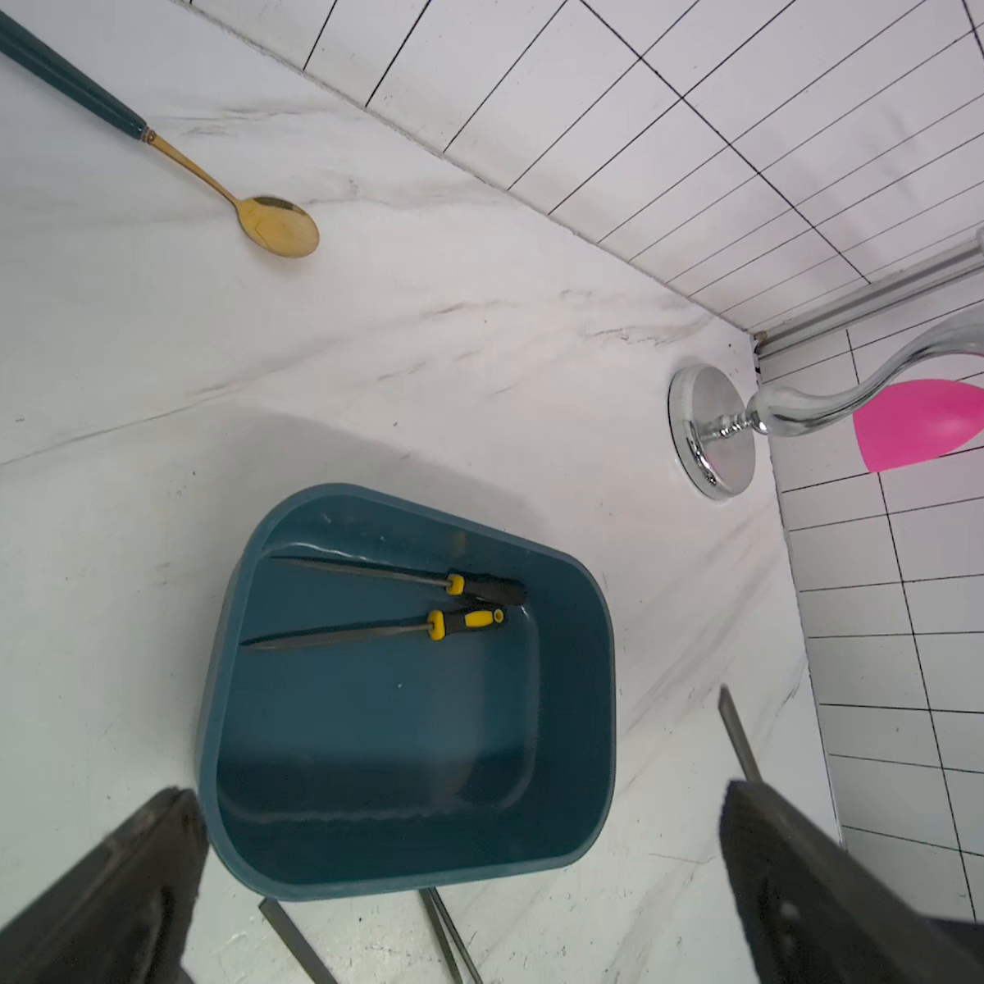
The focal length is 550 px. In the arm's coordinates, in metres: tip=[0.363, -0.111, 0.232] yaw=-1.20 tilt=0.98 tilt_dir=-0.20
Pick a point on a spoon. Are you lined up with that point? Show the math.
Spoon: at (274, 220)
Where the gripper would land if lowered straight down: (155, 727)
Gap right in the image: about 0.026 m
Gap up in the image: about 0.276 m
Image right, in the arm's axes = (cos(yaw), sin(yaw)) = (cos(-1.20), sin(-1.20)) = (0.362, -0.932)
Image up, in the arm's axes = (-sin(yaw), cos(yaw)) = (0.932, 0.362)
Move = gap right * image right + gap up * image up = 0.026 * (0.362, -0.932) + 0.276 * (0.932, 0.362) = (0.267, 0.076) m
Goal = tip + move = (0.363, -0.111) + (0.267, 0.076) = (0.630, -0.035) m
Length of the move = sqrt(0.267^2 + 0.076^2) = 0.278 m
Lined up (within 0.02 m)? 0.278 >= 0.02, so no
